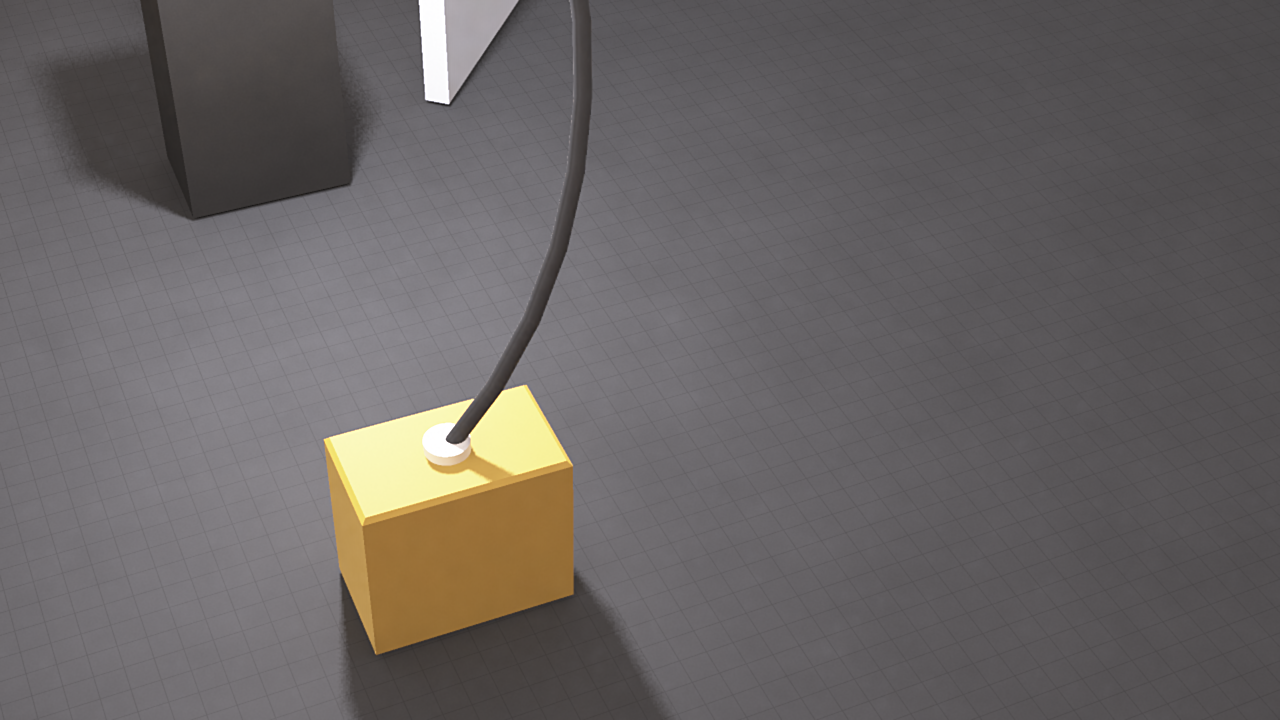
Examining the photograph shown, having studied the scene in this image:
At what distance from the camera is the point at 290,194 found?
1001mm

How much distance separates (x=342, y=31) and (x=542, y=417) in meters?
0.449

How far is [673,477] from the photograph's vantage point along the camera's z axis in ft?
2.794

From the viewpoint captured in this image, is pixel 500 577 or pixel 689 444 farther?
pixel 689 444

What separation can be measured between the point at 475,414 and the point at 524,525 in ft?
0.170

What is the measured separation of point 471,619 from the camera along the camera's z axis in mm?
778

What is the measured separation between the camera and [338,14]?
3.757 feet

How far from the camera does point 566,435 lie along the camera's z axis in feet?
2.857

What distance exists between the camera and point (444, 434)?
0.748m

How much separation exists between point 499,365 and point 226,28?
29.5 cm

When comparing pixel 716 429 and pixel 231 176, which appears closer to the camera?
pixel 716 429

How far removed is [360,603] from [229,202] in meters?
0.299

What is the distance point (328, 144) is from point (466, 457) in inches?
11.96

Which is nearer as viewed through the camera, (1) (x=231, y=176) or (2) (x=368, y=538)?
(2) (x=368, y=538)

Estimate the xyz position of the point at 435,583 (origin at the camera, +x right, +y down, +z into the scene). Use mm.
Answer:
(-81, 89, 756)

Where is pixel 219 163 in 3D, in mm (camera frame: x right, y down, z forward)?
(-215, -101, 971)

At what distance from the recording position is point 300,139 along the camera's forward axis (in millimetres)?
982

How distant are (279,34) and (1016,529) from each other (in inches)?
16.93

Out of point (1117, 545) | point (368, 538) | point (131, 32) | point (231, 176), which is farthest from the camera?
point (131, 32)

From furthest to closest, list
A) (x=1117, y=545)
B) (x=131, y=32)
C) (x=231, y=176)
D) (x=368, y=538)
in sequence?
(x=131, y=32) → (x=231, y=176) → (x=1117, y=545) → (x=368, y=538)

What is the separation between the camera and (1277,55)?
113.2 centimetres

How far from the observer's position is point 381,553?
732 millimetres

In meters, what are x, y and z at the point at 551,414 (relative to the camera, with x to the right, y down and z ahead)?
(-0.041, 0.025, 0.881)
